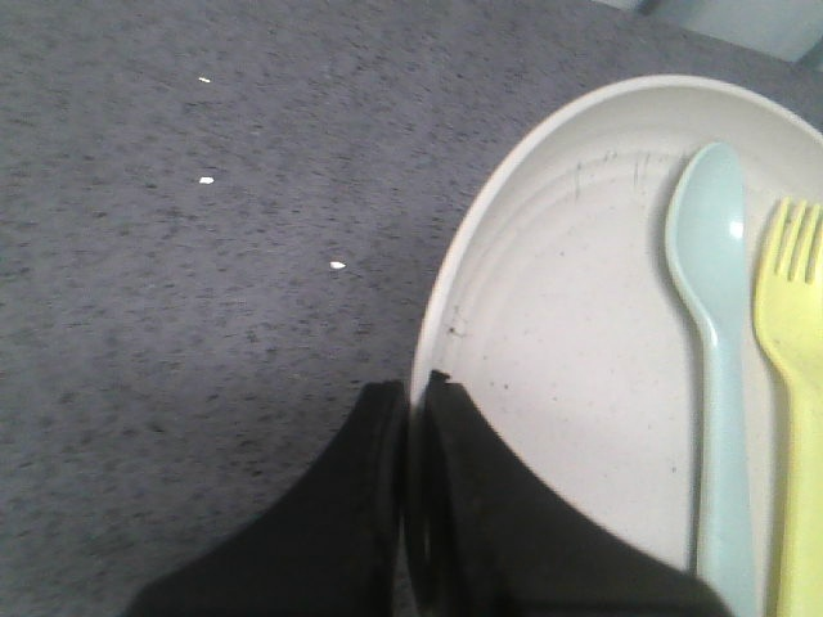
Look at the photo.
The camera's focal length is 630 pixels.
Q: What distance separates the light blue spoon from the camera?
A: 7.9 inches.
